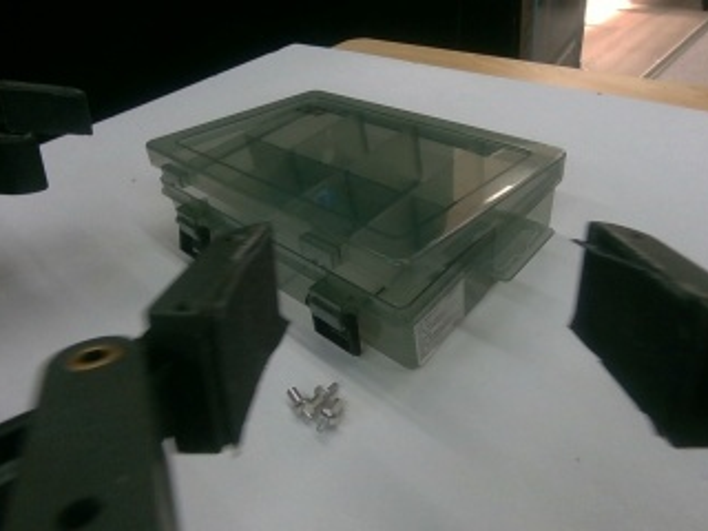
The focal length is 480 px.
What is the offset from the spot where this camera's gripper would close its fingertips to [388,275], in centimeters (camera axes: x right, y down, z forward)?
(-0.5, -0.3, 7.3)

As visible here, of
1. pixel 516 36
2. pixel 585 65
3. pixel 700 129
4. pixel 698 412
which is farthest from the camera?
pixel 585 65

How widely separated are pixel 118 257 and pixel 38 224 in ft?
0.321

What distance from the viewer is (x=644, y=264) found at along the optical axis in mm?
78

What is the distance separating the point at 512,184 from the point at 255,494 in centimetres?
16.8

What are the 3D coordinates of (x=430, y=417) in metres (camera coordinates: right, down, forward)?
(0.031, 0.061, 0.192)

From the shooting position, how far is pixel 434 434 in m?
0.186

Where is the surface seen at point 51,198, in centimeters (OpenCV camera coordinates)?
(-23.6, -5.3, 39.7)

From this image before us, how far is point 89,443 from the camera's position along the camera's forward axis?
0.056 meters

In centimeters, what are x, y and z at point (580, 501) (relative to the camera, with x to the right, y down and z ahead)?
(7.7, 8.0, 15.6)

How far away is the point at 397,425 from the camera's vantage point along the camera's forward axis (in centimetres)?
19.2

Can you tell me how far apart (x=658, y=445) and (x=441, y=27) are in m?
1.350

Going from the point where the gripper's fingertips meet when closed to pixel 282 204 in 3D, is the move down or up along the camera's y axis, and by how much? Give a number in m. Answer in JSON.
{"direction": "up", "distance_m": 0.034}

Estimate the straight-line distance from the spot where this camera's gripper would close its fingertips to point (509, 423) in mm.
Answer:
100

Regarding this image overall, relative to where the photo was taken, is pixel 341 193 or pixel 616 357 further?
pixel 341 193

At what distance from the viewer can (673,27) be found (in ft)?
8.128

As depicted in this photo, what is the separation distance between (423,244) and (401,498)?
0.305 ft

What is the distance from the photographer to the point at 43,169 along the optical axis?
0.699 ft

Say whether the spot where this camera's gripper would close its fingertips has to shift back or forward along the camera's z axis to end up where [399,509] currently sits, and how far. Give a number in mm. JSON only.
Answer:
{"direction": "forward", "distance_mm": 55}

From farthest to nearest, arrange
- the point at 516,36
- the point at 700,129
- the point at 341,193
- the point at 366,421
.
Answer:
the point at 516,36, the point at 700,129, the point at 341,193, the point at 366,421

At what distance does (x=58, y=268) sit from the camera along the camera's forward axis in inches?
12.45

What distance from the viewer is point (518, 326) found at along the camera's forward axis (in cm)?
21.9

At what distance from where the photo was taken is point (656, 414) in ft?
0.249

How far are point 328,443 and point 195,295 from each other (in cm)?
13.5

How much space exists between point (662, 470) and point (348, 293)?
0.132m

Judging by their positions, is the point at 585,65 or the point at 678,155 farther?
the point at 585,65

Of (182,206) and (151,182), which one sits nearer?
(182,206)
